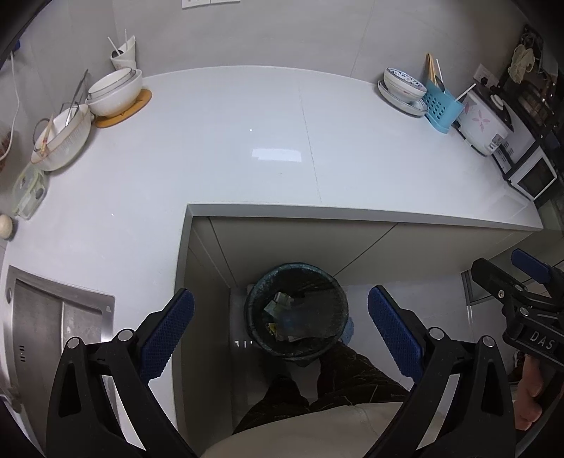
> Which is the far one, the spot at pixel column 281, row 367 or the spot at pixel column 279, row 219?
spot at pixel column 281, row 367
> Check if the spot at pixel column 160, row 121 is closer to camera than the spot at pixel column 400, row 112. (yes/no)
Yes.
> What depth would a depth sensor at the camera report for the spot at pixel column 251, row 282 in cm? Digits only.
88.2
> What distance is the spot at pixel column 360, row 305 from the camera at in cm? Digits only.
108.7
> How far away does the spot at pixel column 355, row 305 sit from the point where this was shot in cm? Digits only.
108.4
